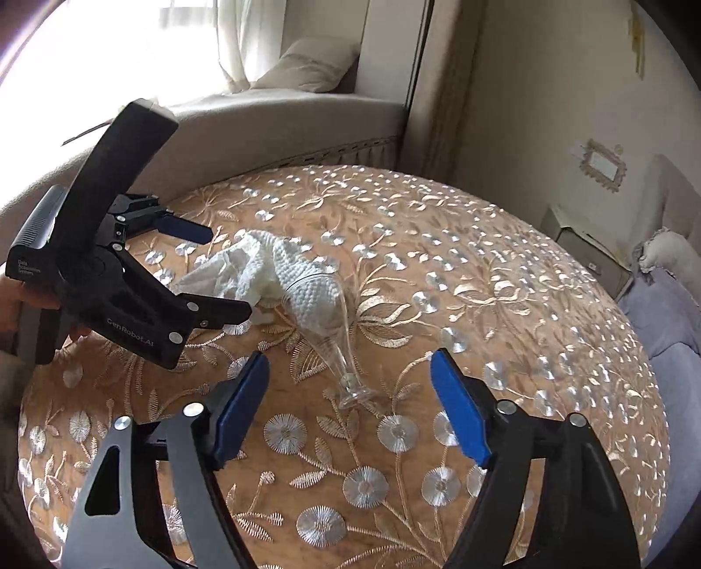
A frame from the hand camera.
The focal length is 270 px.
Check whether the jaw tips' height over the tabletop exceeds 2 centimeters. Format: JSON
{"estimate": true}
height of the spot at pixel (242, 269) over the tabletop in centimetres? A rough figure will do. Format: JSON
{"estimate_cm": 3}
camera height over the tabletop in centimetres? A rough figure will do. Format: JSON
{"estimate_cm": 15}
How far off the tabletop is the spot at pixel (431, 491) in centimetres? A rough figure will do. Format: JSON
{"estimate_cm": 0}
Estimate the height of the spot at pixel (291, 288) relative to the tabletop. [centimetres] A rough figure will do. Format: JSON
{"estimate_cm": 2}
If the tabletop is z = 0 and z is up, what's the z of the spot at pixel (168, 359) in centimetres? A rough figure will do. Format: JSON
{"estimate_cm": 5}
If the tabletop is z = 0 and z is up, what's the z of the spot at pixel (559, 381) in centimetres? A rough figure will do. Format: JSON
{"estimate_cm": 0}
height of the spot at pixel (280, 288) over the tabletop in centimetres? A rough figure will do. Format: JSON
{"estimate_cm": 2}
